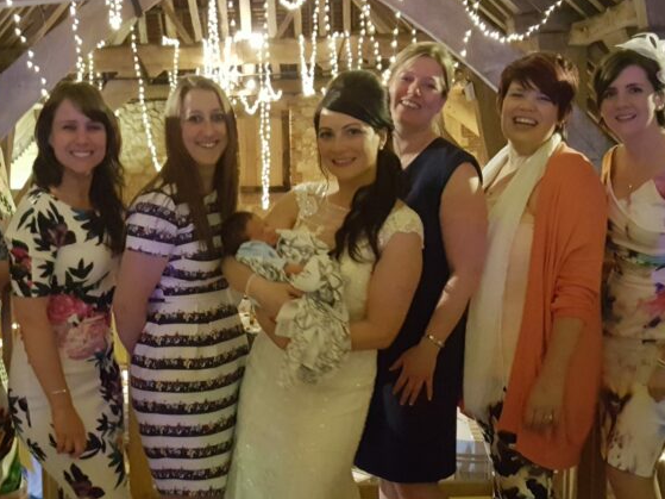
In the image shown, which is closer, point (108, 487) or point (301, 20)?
point (108, 487)

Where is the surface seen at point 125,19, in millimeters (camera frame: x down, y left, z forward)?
(-1479, 1337, 5418)

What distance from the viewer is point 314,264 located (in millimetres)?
1620

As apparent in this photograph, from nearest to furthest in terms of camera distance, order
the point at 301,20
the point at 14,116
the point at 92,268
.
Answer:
the point at 92,268, the point at 14,116, the point at 301,20

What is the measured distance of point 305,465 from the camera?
5.64 ft

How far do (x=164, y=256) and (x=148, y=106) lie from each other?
30.5 feet

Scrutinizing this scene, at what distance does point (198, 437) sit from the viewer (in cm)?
170

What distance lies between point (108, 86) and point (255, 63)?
1670 millimetres

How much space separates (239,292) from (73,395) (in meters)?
0.40

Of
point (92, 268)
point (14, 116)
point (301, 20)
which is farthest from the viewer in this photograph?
point (301, 20)

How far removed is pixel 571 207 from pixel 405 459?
626 millimetres

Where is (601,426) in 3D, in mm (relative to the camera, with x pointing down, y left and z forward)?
(405, -609, 1987)

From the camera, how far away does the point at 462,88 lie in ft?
32.4

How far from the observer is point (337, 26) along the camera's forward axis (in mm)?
9618

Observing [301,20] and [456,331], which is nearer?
[456,331]

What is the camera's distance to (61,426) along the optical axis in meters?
1.64

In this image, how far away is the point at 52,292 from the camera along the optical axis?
1.64m

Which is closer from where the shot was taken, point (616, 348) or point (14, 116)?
point (616, 348)

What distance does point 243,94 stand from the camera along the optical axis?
10.3 meters

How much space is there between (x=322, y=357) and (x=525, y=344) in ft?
1.56

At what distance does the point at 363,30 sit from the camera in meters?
9.17

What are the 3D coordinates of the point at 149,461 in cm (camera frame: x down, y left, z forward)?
(44, 38, 172)

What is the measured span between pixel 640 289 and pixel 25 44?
20.3ft
